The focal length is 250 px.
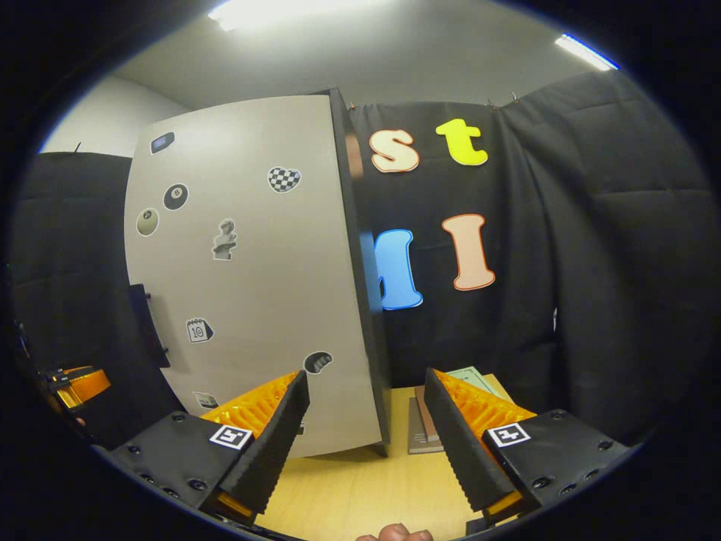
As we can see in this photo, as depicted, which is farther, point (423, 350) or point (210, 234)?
point (423, 350)

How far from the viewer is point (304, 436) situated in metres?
0.32

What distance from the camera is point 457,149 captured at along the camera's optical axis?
82.0 cm

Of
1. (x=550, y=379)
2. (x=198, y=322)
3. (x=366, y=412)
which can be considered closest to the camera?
(x=198, y=322)

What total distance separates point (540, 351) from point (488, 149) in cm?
98.4

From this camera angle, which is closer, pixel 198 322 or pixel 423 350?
pixel 198 322

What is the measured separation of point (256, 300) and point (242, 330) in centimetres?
5.5

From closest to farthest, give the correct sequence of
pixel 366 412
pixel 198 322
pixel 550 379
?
pixel 198 322 → pixel 366 412 → pixel 550 379

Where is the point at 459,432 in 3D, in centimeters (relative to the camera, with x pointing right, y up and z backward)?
(4.2, -7.8, -7.4)

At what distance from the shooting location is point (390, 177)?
82.6 centimetres

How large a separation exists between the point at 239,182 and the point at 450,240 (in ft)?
2.37

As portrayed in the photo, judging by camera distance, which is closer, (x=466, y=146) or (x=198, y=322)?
(x=198, y=322)

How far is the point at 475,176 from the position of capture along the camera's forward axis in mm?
808

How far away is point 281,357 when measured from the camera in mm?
310

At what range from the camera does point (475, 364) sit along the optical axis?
2.661ft

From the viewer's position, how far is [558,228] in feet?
2.14

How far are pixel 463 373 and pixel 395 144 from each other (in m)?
0.97

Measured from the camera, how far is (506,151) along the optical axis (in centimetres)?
76.1

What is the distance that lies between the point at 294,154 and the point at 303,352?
1.078 ft

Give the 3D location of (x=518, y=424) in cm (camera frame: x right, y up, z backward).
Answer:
(6.2, -6.9, -6.0)

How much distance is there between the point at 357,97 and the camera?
0.86 m

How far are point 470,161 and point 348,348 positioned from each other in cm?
91.8

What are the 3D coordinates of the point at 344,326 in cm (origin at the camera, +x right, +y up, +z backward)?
(-2.3, -8.9, -32.9)
